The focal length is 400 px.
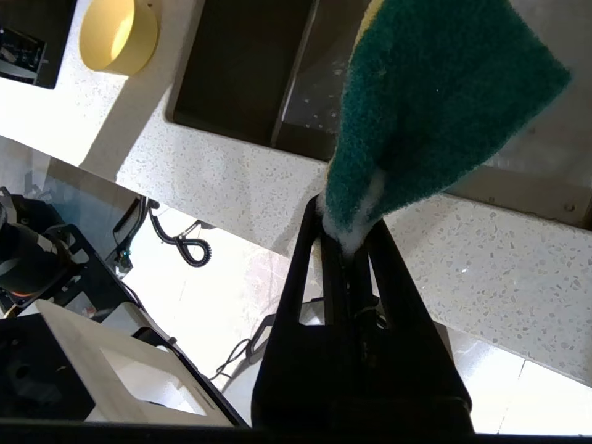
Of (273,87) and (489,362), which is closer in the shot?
(273,87)

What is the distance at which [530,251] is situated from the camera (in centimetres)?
29.2

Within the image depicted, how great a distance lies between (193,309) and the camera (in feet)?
4.624

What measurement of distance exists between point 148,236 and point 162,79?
114.8 cm

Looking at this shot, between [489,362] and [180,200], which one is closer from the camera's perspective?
[180,200]

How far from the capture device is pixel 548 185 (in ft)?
1.539

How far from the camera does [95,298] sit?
0.571 m

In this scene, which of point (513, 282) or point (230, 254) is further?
point (230, 254)

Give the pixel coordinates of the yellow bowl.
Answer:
(119, 34)

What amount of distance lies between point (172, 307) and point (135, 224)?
0.392 m

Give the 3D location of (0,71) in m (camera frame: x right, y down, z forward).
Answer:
(-0.557, -0.284, 0.757)

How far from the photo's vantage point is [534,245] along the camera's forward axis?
29.1cm

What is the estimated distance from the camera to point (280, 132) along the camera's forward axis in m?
0.674

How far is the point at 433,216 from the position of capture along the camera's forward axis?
33.0 centimetres

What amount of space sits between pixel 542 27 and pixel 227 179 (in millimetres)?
423

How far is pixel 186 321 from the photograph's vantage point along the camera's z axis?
141.9cm

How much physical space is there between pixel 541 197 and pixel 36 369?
527mm

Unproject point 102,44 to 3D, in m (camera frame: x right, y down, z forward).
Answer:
(-0.281, -0.258, 0.580)
